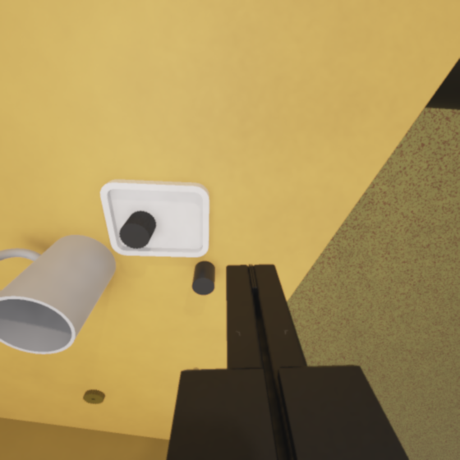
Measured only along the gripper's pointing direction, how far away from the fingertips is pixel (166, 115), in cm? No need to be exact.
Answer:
17
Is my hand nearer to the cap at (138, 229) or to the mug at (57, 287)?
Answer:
cap
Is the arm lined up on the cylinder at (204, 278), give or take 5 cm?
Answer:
No
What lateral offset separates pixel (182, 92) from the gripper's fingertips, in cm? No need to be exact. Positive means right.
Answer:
-5
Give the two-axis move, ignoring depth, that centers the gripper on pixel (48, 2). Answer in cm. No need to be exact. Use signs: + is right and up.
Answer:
-15, 14
